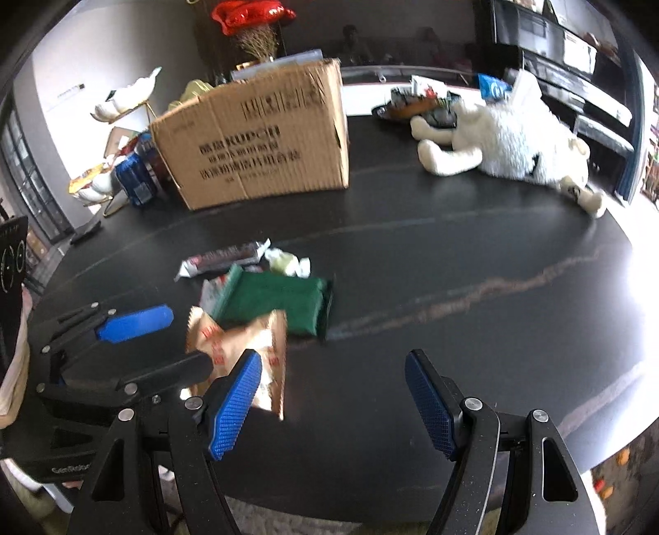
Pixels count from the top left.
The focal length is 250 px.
Operator: Tell me how far it is between the surface at <218, 405> and the surface at <372, 151>.
[A] 30.7 inches [B] 122.3 inches [C] 61.3 inches [D] 15.4 inches
Robot: D
Operator: Let me check the distance from the surface at <122, 243> to the surface at <471, 322>.
[A] 59.5 inches [B] 34.3 inches [C] 19.8 inches [D] 11.4 inches
Robot: C
Operator: How much distance lies between the surface at <342, 474> and the surface at <186, 124>, point to point?
[A] 14.0 inches [B] 2.9 inches [C] 6.4 inches [D] 30.7 inches
Robot: A
Operator: Find the depth of the surface at <342, 474>.
[A] 2.6 inches [B] 8.7 inches [C] 4.7 inches [D] 1.4 inches
Robot: C
Operator: How far is the surface at <218, 405> from where the picture was taken?
[A] 1.6 inches [B] 2.9 inches
Robot: B
